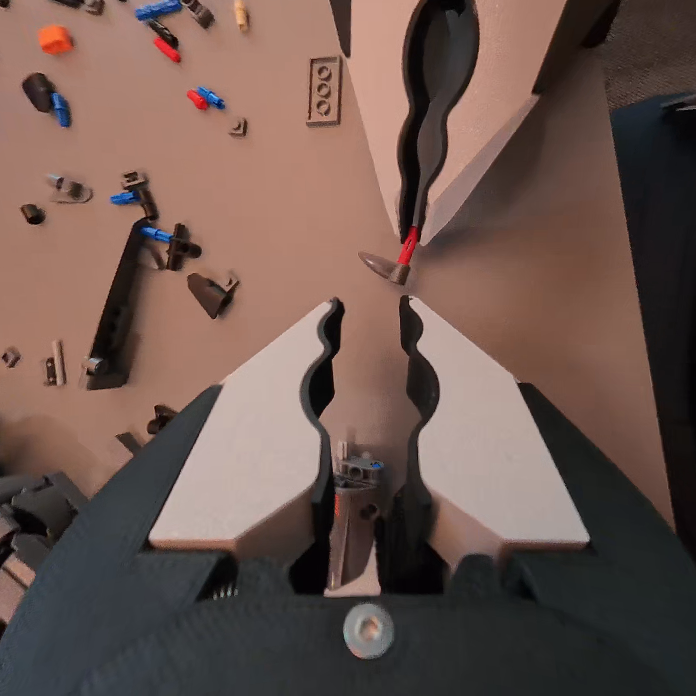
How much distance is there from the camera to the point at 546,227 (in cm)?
17.3

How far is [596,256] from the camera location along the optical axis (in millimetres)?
168

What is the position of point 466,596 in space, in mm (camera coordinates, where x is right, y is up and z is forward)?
(16, -34, 55)

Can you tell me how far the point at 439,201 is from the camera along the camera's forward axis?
145 millimetres

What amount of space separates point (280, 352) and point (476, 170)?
91 millimetres

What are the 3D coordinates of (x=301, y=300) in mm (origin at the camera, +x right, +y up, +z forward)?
(-21, 23, 199)

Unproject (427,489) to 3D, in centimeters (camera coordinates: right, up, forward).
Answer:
(1.4, -2.4, 7.0)

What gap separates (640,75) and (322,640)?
1159mm

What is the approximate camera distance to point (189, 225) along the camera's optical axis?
213 mm

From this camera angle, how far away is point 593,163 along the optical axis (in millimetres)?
168

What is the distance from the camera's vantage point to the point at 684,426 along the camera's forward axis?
20.4 cm

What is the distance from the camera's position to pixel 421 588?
0.183m

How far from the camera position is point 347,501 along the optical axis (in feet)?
0.582

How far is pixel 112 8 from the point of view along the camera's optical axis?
0.223 meters
